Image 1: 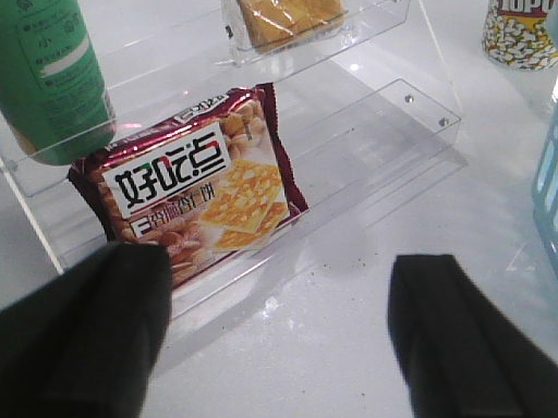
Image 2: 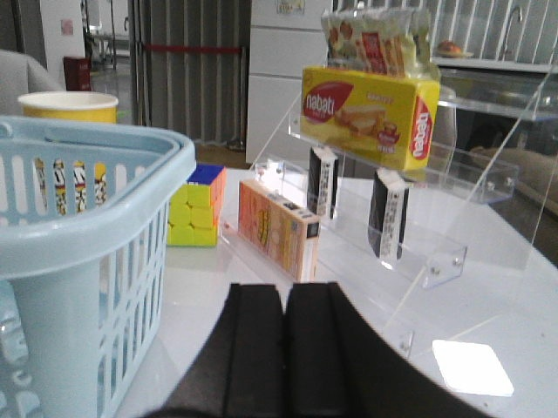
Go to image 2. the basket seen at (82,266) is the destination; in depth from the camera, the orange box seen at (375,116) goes closer
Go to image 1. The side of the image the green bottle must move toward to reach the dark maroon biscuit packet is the right.
